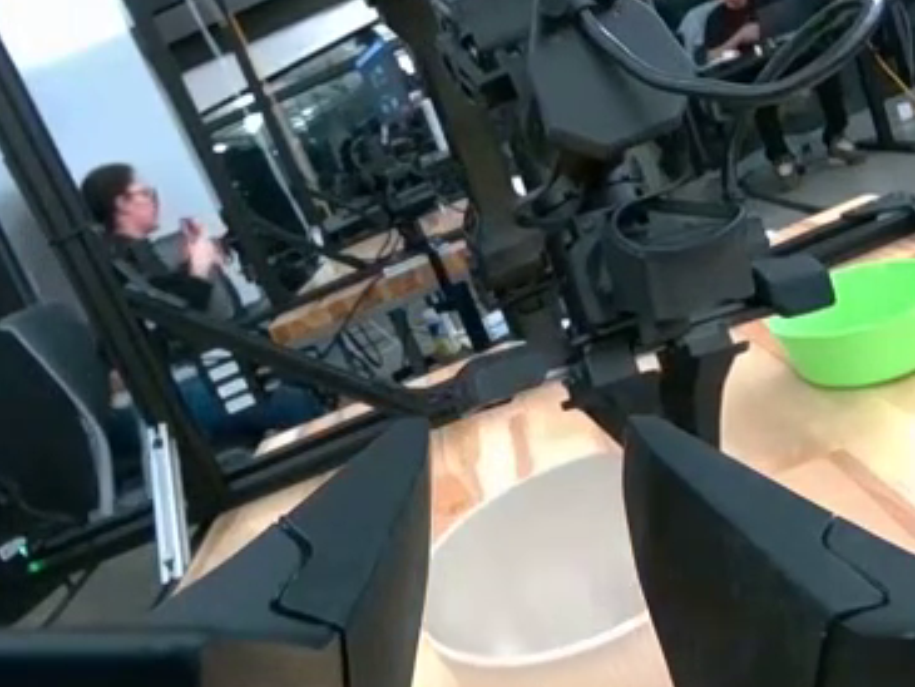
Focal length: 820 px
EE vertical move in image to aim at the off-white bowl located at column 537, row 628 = down
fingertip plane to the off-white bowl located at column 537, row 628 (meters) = 0.225
